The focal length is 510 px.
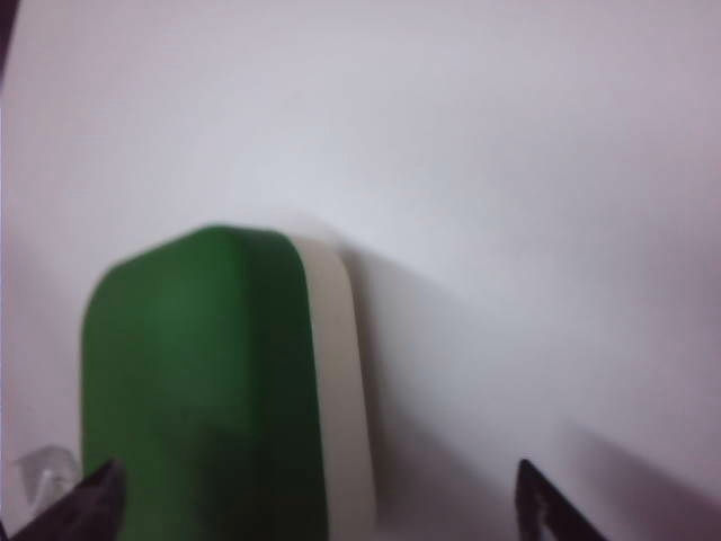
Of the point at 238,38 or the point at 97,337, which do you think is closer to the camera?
the point at 97,337

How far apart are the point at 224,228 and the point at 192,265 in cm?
1.4

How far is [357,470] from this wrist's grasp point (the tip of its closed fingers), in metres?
0.052

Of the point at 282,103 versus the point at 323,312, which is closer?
the point at 323,312

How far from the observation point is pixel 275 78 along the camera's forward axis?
21.7cm

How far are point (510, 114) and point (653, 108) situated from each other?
0.037 m

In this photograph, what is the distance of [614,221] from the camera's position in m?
0.127

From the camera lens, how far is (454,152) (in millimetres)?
158

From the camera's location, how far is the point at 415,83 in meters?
0.170

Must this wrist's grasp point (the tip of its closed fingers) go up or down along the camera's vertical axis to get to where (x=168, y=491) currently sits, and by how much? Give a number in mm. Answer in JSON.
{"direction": "down", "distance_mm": 20}

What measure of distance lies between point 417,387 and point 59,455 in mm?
257

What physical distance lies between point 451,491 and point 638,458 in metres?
0.052

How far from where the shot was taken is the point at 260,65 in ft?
0.739

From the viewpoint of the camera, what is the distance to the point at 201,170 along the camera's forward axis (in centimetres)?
24.7

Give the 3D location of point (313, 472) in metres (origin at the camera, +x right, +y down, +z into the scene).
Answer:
(-0.013, 0.051, 0.129)

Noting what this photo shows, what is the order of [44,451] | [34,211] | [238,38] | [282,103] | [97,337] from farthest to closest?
[34,211] > [44,451] > [238,38] > [282,103] > [97,337]

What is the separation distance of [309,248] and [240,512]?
74 mm

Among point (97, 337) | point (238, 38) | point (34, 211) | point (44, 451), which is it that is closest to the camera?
point (97, 337)

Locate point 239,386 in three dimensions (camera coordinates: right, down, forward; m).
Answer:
(-0.031, 0.028, 0.124)

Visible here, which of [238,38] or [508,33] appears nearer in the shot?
[508,33]

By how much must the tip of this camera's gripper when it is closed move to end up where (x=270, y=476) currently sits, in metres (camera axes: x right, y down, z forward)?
(-0.014, 0.011, 0.024)

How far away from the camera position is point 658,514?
4.53 inches

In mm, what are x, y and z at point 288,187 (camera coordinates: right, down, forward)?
(-31, -33, 205)

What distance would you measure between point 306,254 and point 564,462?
89mm

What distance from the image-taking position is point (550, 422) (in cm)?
13.2

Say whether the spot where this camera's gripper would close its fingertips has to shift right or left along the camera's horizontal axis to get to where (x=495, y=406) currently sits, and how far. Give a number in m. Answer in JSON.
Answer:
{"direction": "right", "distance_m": 0.044}

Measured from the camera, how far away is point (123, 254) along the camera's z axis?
288 millimetres
